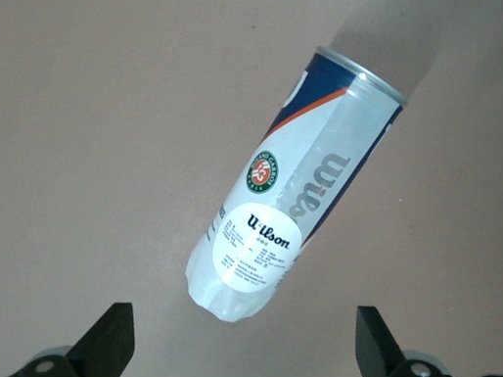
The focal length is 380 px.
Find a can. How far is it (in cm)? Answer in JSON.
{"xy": [339, 111], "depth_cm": 24.1}
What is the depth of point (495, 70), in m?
0.285
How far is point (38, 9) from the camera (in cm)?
32.7
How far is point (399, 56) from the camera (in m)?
0.293
